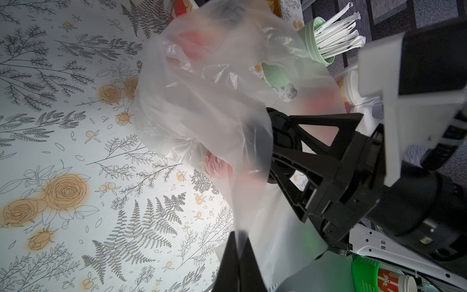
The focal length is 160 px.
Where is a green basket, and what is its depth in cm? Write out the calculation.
Pixel: (362, 276)
Endpoints: (352, 273), (377, 275)
Apparent size = √((377 − 352)² + (275 − 273)²) = 25 px
Physical size ≈ 9.9 cm
Depth = focal length × physical size / apparent size = 160 × 9.9 / 25 = 63.4 cm
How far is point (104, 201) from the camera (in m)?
0.244
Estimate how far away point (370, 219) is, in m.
0.131
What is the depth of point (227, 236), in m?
0.364
